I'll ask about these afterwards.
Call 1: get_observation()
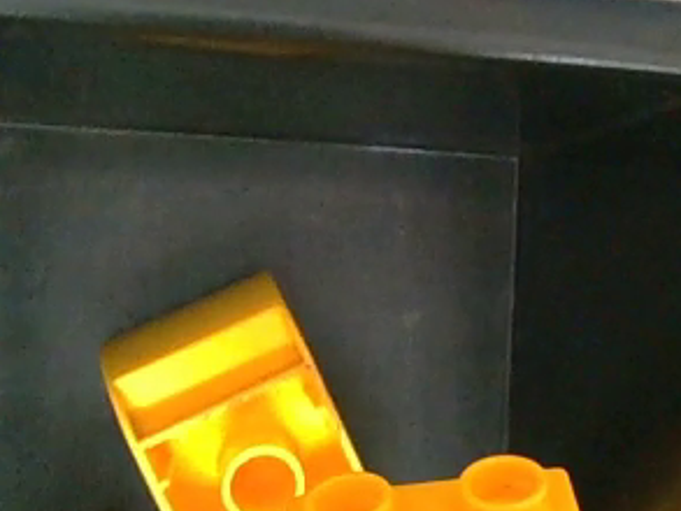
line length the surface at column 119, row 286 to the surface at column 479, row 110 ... 7.5 cm.
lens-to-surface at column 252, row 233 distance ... 17.3 cm.
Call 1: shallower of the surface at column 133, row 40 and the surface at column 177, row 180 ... The surface at column 133, row 40.
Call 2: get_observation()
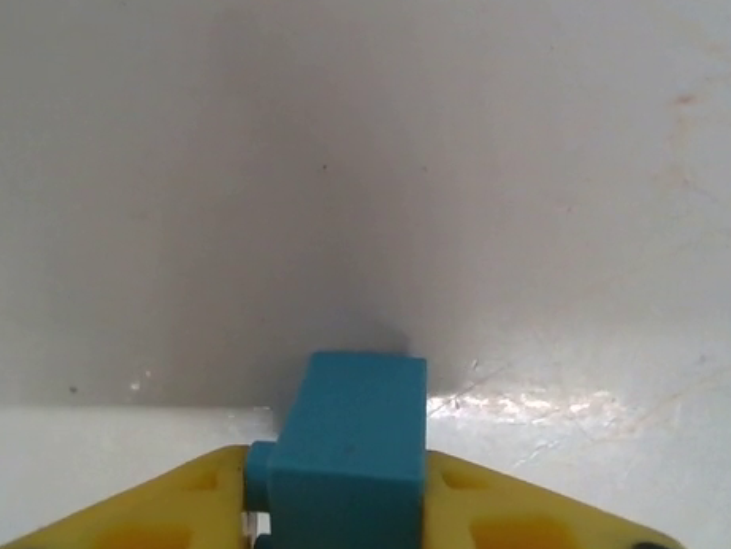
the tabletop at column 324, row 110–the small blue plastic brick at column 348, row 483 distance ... 5.3 cm.
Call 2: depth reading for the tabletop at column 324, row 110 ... 9.3 cm.
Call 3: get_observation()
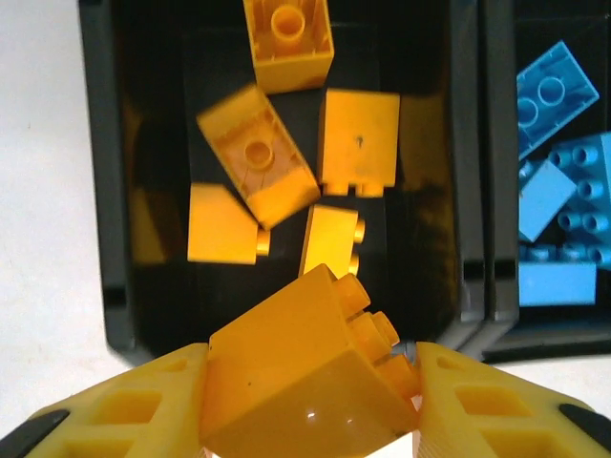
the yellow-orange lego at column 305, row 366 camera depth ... 7.2 cm.
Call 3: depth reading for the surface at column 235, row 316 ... 19.4 cm.
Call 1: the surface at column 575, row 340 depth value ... 15.0 cm.
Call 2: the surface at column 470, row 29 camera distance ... 9.1 cm.
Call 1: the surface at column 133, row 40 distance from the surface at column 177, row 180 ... 6.9 cm.
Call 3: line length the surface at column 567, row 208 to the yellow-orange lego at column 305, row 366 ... 18.4 cm.
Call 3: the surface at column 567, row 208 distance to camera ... 19.1 cm.
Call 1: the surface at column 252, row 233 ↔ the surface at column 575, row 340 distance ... 6.3 cm.
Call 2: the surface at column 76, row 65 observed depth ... 8.8 cm.
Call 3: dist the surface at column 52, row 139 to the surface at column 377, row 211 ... 16.7 cm.
